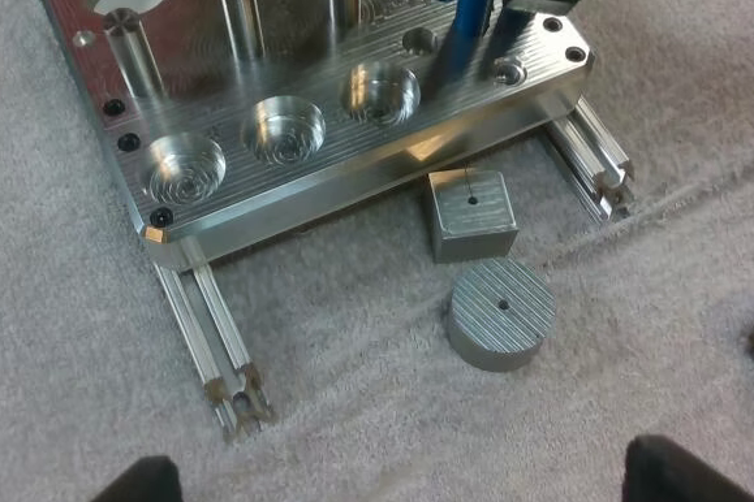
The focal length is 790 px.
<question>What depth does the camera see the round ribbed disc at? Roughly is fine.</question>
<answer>About 375 mm</answer>
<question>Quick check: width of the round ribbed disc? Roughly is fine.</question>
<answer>About 49 mm</answer>
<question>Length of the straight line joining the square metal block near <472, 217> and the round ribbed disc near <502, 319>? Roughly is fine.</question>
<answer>About 56 mm</answer>
